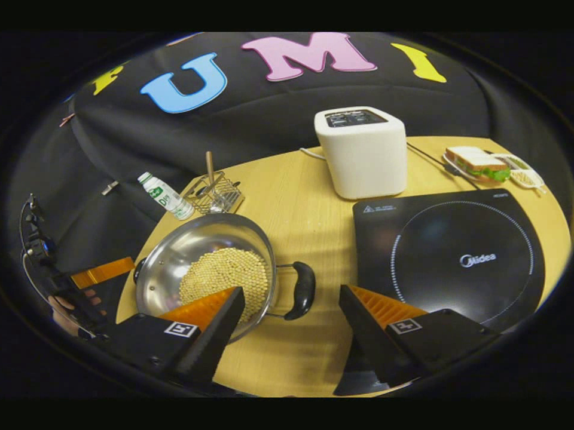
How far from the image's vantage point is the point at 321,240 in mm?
271

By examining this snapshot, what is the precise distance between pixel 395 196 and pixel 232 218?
0.926 feet

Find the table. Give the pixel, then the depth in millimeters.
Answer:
(295, 208), 343 millimeters

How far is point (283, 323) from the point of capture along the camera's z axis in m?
0.19

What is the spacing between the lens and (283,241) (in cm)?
30.2

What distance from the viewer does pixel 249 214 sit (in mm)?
389

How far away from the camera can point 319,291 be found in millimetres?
214

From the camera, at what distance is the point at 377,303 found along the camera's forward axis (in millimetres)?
96

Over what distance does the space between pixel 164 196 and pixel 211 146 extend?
376 mm

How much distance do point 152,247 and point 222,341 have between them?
649 mm

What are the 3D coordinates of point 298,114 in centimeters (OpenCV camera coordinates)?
(4.1, -42.7, 56.3)

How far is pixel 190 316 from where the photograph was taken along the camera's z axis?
8.2 cm

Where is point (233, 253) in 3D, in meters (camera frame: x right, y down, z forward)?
(-0.091, 0.073, 0.293)

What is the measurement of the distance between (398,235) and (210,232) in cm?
30.9

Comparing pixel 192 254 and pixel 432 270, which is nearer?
pixel 432 270

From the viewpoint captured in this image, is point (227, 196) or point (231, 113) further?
point (231, 113)

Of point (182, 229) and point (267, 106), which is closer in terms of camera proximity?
point (182, 229)

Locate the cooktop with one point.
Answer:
(443, 239)

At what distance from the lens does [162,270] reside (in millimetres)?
284
